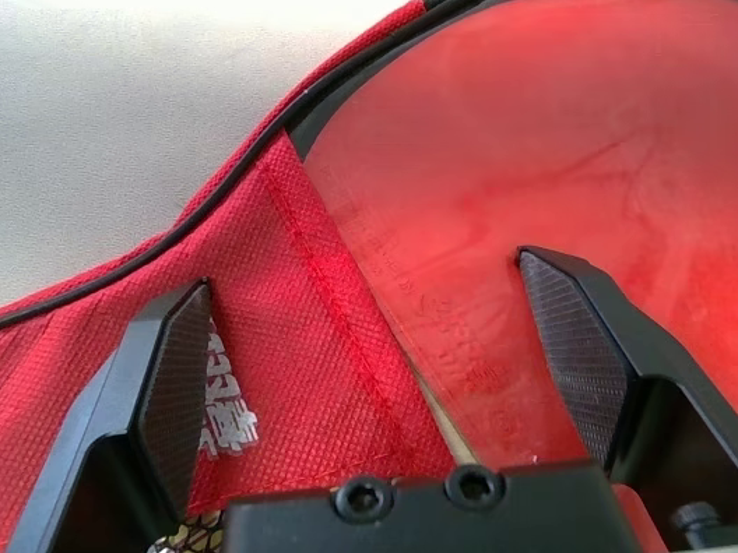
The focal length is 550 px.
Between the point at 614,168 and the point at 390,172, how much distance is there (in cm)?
5.9

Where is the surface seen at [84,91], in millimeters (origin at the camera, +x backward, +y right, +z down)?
(-157, -83, -54)

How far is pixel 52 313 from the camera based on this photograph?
12.7 cm

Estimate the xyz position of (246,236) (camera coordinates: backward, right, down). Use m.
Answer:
(-0.131, -0.029, -0.010)

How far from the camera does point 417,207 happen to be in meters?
0.14

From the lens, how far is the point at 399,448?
0.384ft

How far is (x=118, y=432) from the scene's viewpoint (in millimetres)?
78

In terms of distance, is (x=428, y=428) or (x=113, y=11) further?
(x=113, y=11)

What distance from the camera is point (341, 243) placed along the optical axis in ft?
0.43

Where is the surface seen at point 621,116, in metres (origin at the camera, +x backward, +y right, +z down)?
(-0.147, 0.068, -0.043)

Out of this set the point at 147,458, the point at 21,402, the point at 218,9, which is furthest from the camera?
the point at 218,9

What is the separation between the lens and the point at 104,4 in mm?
165

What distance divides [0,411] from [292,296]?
6.6cm

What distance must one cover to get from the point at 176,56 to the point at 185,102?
0.02 metres

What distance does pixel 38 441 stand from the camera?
0.11 m

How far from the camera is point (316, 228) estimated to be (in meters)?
0.13

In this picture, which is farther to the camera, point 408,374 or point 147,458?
point 408,374

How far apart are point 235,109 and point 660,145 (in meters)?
0.12

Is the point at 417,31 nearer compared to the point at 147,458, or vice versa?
the point at 147,458

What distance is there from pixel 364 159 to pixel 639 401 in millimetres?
88

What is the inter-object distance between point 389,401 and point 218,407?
0.121 feet

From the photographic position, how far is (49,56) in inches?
6.31

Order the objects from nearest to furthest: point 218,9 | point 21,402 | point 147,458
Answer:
1. point 147,458
2. point 21,402
3. point 218,9
